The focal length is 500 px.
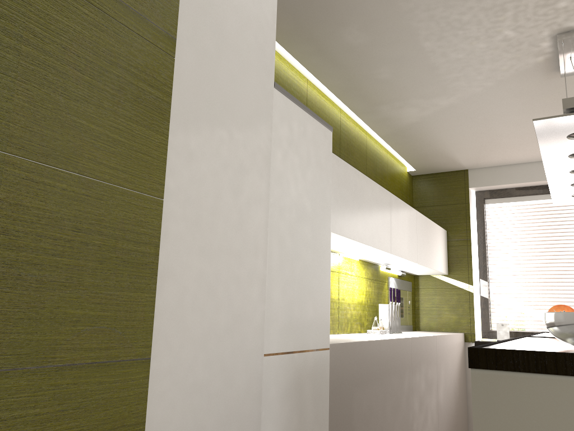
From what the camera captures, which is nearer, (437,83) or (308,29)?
(308,29)

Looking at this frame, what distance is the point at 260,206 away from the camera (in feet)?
5.79

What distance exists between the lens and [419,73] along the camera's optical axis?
302 centimetres

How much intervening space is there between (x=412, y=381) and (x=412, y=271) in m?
1.61

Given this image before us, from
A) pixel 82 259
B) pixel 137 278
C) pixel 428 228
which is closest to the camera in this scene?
pixel 82 259

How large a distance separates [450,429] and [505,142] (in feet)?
7.78

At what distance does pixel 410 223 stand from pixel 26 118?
3190 millimetres

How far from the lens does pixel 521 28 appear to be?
8.30 feet

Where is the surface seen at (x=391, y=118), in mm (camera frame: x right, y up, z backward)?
(783, 725, -3725)

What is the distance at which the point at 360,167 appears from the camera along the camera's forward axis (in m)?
3.92

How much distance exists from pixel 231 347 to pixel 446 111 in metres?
2.67

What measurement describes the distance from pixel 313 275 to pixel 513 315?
334 centimetres

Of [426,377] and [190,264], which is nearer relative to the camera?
[190,264]

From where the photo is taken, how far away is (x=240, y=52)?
172 cm

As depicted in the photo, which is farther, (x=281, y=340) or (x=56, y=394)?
(x=281, y=340)

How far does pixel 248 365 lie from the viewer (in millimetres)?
1630

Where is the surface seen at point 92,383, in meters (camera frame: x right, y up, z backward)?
(-0.43, -0.37, -1.11)

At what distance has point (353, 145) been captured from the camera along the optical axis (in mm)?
3832

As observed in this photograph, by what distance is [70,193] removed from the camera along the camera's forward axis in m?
1.09

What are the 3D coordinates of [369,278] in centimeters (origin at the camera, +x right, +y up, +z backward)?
(65, -49, -392)

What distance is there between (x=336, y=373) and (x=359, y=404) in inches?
12.6

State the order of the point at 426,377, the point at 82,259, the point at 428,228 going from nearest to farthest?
the point at 82,259
the point at 426,377
the point at 428,228

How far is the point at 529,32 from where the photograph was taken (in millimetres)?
2566
